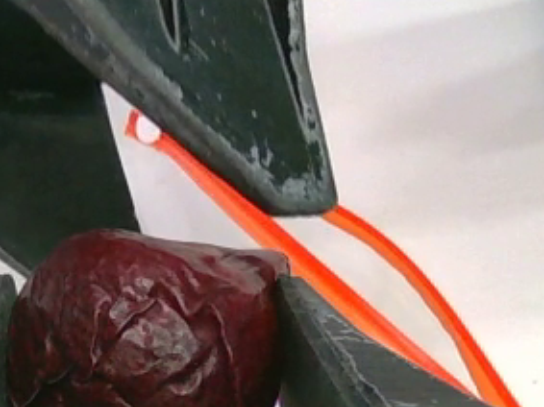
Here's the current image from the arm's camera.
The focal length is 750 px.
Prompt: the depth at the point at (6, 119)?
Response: about 195 mm

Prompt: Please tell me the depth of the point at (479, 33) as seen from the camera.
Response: about 463 mm

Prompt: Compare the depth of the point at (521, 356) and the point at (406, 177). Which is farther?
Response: the point at (406, 177)

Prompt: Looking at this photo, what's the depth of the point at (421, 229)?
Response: about 422 mm

